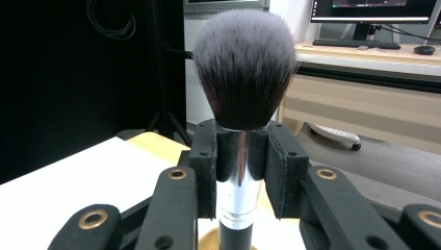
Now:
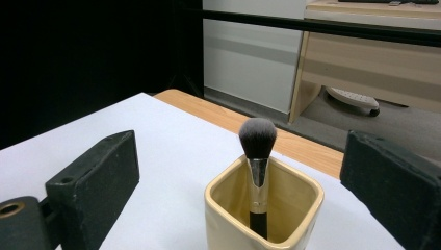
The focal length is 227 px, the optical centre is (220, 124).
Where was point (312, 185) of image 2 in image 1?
out of view
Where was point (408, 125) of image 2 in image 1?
[389, 159]
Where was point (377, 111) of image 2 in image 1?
[358, 146]
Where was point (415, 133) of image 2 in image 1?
[397, 167]
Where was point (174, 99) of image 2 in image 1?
[149, 144]
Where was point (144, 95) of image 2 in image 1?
[117, 139]
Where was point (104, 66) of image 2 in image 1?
[84, 104]
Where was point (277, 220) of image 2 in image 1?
out of view
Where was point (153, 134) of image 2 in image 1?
[121, 187]
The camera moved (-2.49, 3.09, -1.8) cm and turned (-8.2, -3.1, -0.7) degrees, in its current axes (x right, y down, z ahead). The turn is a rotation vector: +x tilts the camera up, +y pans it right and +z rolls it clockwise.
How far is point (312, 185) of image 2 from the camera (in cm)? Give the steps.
Match in image 1: out of view, so can't triangulate
Depth by eye ≈ 19.4 cm
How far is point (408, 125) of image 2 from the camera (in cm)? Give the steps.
Match in image 1: (389, 159)
Lens distortion: small
Without the rotation = (389, 159) rotated by (8.2, 3.1, 0.7) degrees = (406, 129)
Shift in y = 129 − 125 = 4 px, too small to triangulate
Depth by eye ≈ 151.7 cm
